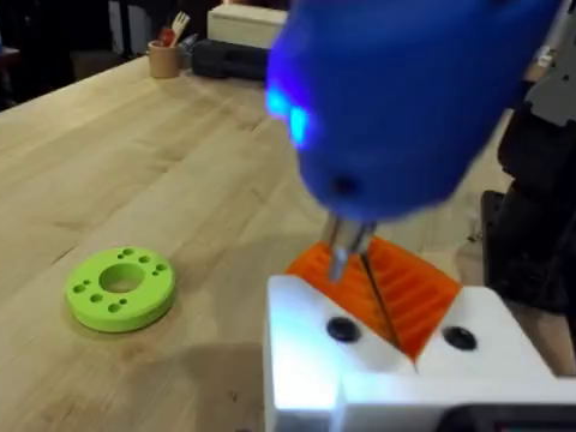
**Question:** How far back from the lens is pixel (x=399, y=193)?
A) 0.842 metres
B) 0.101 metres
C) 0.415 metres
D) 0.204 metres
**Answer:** B)

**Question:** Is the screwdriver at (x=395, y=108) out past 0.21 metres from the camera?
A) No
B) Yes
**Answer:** A)

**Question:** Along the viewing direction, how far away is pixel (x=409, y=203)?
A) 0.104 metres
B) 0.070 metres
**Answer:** A)

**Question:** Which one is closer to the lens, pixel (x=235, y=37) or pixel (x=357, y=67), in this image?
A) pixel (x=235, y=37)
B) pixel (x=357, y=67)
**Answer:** B)

